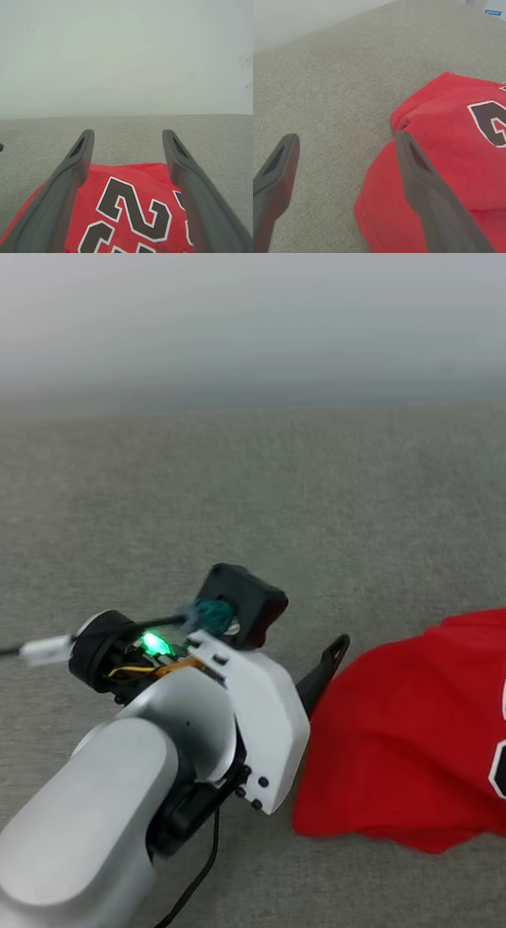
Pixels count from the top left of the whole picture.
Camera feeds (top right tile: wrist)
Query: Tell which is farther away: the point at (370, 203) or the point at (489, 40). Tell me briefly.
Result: My answer is the point at (489, 40).
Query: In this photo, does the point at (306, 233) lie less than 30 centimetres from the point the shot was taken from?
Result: yes
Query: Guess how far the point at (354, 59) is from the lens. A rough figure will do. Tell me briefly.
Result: It's about 36 centimetres away.
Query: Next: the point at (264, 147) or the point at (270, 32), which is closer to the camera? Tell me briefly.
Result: The point at (264, 147).
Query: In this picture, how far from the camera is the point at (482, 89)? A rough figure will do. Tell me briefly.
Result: It's 27 centimetres away.
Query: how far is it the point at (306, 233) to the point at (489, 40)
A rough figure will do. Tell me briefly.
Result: roughly 43 centimetres
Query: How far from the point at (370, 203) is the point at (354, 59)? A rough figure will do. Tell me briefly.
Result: ~23 centimetres
